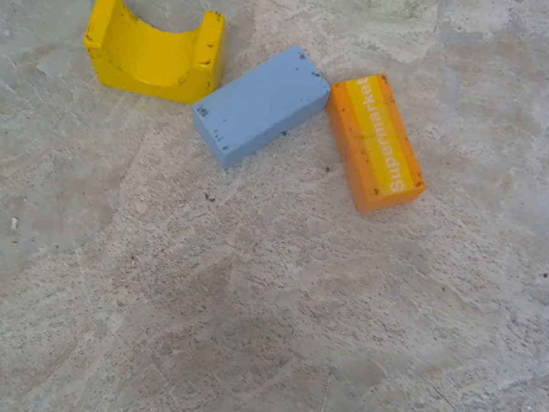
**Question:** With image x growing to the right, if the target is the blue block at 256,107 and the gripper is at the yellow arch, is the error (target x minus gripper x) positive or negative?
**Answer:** Positive

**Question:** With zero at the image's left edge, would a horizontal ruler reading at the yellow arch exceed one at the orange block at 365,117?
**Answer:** No

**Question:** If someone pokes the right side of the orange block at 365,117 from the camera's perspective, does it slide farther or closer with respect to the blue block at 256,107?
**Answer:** Closer

